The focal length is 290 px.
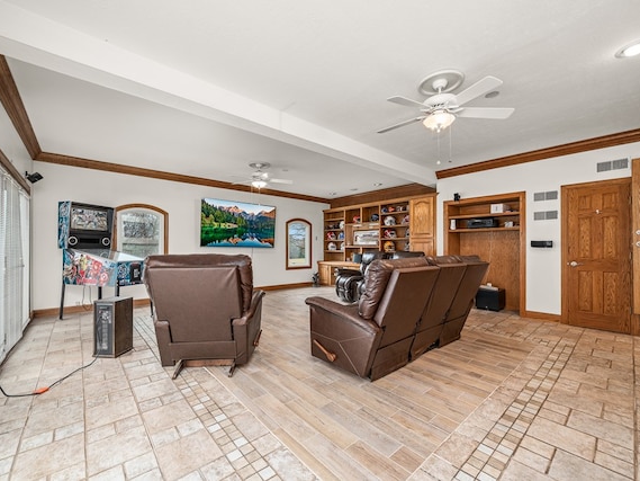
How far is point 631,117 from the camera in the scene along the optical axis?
3.68 m

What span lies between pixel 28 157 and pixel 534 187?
807cm

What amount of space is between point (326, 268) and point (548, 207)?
5521mm

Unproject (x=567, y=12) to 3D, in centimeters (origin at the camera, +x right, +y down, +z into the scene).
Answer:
(169, -156, 205)

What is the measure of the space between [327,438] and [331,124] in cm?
337

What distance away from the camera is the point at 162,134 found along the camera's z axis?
410 centimetres

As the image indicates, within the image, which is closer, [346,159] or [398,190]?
[346,159]

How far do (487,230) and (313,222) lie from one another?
4.87 m

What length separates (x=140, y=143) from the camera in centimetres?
445

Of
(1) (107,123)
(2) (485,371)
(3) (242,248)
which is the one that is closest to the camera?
(2) (485,371)

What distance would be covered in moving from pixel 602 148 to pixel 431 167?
96.2 inches

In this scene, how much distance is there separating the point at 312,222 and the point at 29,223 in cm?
628

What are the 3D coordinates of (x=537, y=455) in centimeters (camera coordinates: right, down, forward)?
(126, 125, 173)

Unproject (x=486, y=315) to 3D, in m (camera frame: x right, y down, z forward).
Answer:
(2.84, 1.29, 5.09)

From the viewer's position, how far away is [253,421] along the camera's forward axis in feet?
6.57

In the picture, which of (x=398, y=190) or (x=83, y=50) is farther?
(x=398, y=190)

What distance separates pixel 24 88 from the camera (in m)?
2.90

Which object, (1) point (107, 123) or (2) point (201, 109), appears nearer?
(2) point (201, 109)

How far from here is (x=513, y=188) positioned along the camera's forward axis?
5.21 m

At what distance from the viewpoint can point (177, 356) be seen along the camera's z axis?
2751mm

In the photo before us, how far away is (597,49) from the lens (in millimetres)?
2416

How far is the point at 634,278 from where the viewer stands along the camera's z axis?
158 inches

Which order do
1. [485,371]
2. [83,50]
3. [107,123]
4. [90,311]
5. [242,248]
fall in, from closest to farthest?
[83,50], [485,371], [107,123], [90,311], [242,248]
